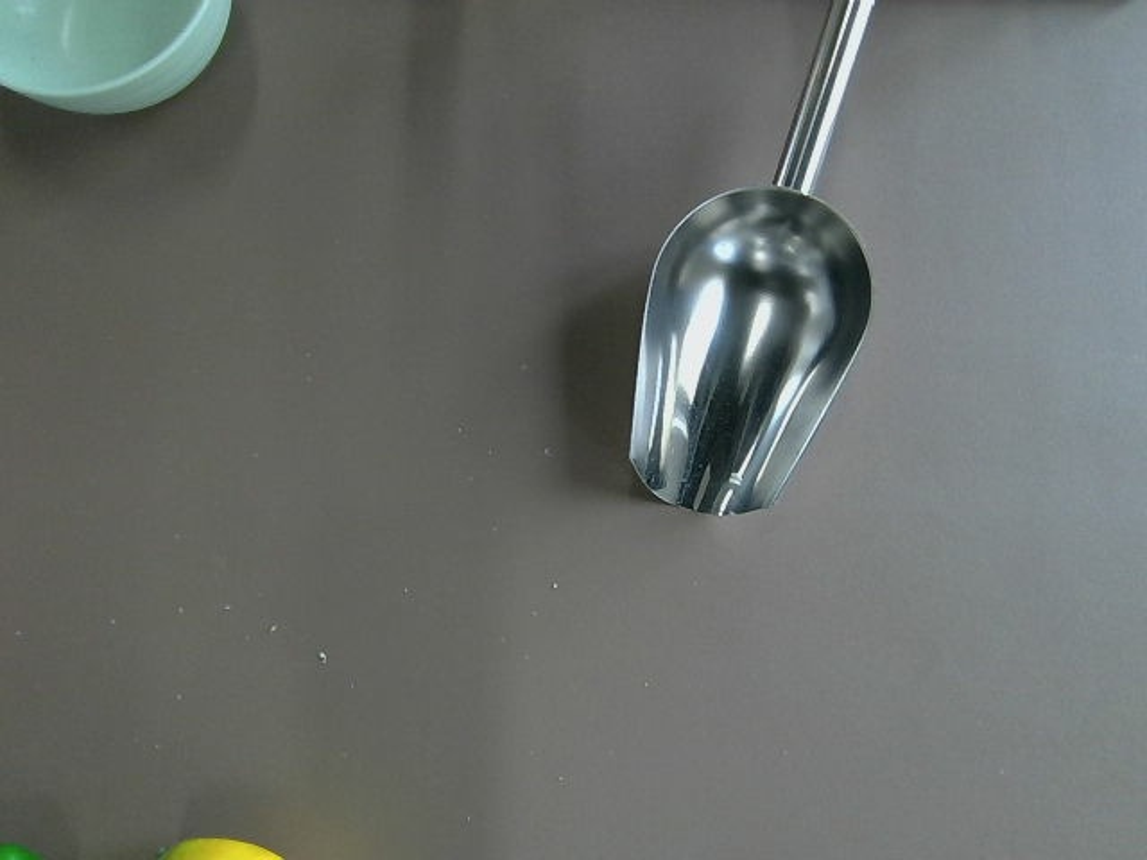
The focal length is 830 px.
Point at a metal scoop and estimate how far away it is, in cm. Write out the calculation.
Location: (758, 300)
Endpoints: (669, 238), (867, 268)
Size in pixels = sqrt((867 - 669)^2 + (268 - 238)^2) = 200 px
Physical size ≈ 8.6 cm
Distance from the camera = focal length * physical size / size in pixels = 830 * 8.6 / 200 = 35.7 cm
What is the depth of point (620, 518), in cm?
39.2
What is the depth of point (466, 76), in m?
0.421
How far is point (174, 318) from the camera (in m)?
0.409
